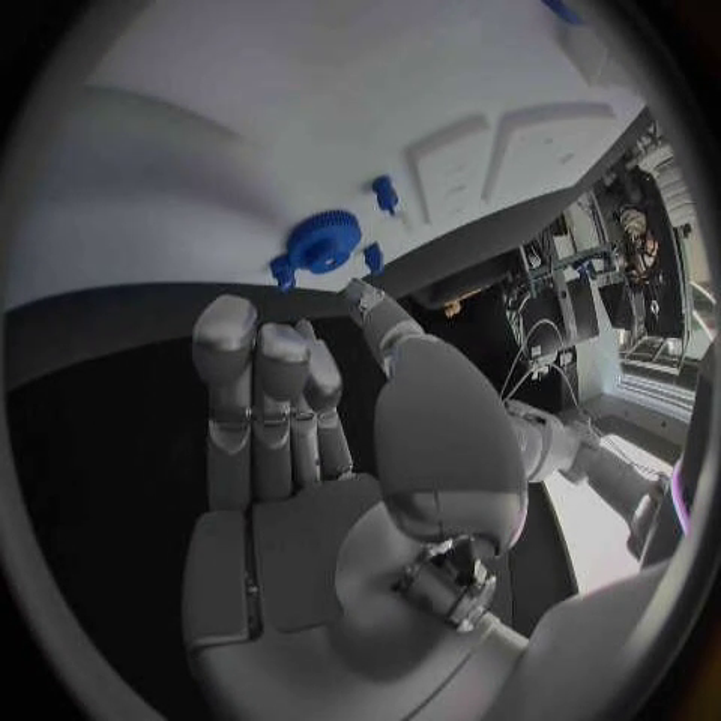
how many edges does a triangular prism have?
Nine edges
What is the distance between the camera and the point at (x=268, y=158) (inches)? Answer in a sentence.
It's about 2.7 inches away.
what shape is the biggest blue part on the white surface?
It's round, like a thick disc with a ridged edge.
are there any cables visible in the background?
Yes, there are cables among the equipment on the right.
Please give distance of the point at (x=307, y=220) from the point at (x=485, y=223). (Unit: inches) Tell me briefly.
About 10.4 inches apart.
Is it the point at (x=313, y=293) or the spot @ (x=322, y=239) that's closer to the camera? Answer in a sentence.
The spot @ (x=322, y=239) is closer.
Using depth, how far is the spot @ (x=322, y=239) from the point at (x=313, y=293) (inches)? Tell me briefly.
Estimated: 6.6 inches.
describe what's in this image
A grey robot hand is held near a white surface with a few blue plastic parts on it, with cables and equipment off to the right.
